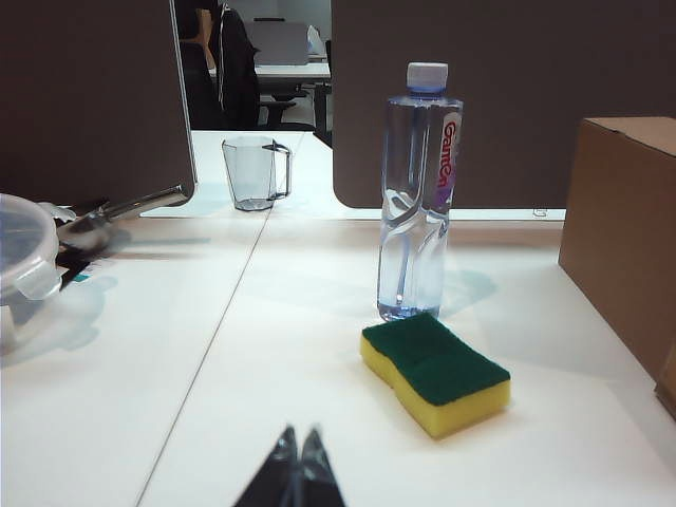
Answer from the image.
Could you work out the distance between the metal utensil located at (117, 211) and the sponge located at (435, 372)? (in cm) 44.8 cm
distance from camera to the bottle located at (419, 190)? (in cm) 40.1 cm
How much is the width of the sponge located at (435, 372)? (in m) 0.071 m
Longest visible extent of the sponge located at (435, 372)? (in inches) 4.1 in
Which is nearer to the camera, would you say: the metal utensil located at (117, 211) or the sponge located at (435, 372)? the sponge
